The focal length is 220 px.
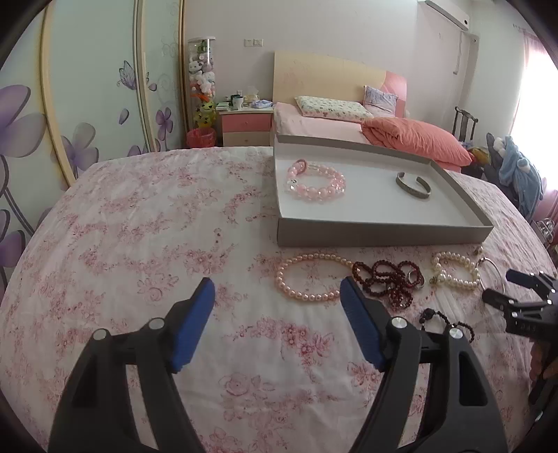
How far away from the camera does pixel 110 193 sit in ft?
0.829

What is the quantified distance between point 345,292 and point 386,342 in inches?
1.73

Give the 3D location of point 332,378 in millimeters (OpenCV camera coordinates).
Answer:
(37, 103, 116)

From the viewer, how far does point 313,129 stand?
1.354 meters

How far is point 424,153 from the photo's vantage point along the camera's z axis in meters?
1.001

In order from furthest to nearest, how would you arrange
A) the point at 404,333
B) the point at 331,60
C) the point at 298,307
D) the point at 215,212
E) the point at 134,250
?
the point at 331,60, the point at 215,212, the point at 134,250, the point at 298,307, the point at 404,333

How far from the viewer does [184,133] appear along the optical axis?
6.261ft

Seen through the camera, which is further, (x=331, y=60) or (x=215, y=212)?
(x=331, y=60)

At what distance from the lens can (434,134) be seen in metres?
1.010

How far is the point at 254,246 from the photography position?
20.0 centimetres

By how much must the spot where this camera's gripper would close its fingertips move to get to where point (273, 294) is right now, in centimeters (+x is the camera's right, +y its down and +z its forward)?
(-0.3, 1.9, 3.4)

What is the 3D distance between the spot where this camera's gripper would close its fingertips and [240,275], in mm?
55

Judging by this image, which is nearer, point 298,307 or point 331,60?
point 298,307

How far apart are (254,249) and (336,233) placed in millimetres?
76

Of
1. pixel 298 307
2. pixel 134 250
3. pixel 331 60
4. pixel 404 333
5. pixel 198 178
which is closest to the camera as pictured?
pixel 404 333

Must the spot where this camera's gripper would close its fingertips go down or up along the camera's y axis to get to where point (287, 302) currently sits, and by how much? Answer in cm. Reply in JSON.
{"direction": "down", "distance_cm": 2.4}

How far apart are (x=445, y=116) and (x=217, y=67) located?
2.973 meters

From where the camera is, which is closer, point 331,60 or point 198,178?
point 198,178

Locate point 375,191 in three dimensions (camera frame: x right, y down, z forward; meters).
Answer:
(0.141, -0.052, 0.283)

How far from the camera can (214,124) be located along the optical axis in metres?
1.798

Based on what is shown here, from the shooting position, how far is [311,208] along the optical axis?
0.798 feet

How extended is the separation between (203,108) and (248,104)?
424mm

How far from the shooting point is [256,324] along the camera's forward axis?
0.145 metres

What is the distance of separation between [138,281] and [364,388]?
0.202m

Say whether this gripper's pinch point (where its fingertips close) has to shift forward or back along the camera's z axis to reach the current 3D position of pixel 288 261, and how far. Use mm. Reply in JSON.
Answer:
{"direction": "forward", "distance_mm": 56}

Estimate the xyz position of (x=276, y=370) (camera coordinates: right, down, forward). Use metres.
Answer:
(-0.001, 0.096, 0.121)

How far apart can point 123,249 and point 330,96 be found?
7.363 feet
